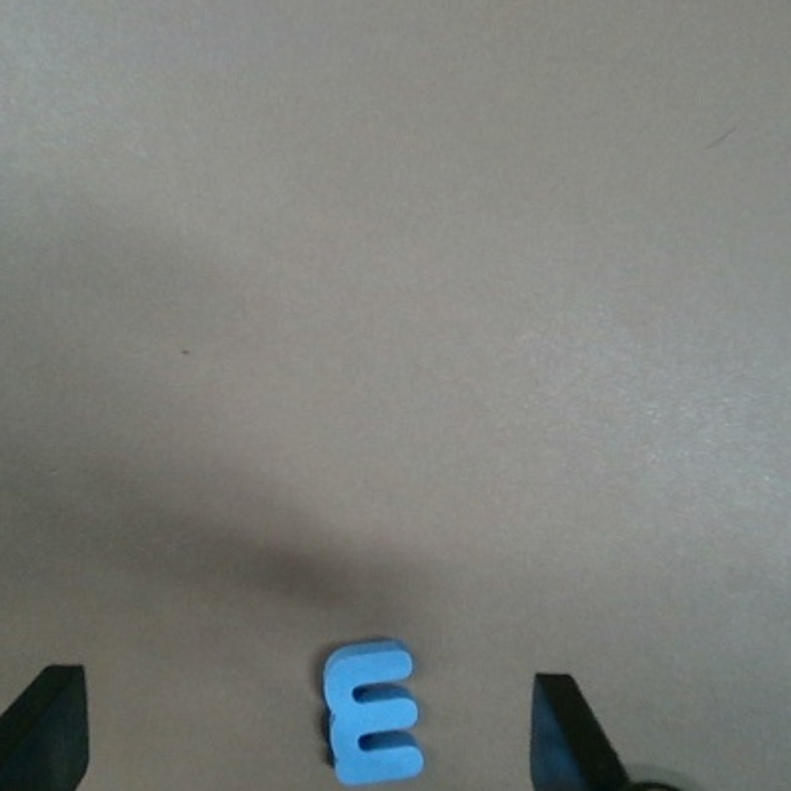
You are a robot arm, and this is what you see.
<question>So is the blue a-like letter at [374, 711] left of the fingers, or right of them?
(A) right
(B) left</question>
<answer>(A) right</answer>
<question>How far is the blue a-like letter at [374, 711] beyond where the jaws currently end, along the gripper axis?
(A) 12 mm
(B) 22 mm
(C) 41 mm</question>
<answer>(C) 41 mm</answer>
